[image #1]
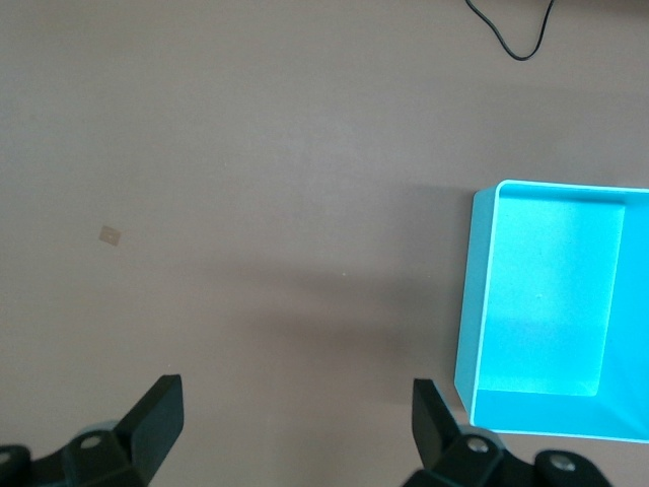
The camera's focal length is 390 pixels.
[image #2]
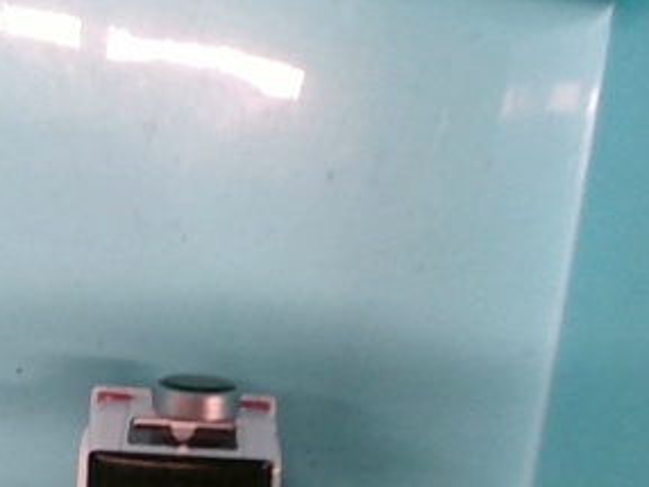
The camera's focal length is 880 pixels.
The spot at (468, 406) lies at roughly 10.3 in from the camera.
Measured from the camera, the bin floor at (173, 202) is 9.6 in away.
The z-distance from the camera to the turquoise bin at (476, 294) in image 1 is 20.3 in.
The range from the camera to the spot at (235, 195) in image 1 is 22.5 in.
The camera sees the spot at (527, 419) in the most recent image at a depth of 10.4 in.
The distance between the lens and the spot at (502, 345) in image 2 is 10.3 in.
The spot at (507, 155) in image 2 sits 10.2 in from the camera.
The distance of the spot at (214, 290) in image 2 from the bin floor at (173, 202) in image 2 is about 1.1 in.
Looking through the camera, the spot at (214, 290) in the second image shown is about 9.7 in away.
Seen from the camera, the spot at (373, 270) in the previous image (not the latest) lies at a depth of 22.8 in.
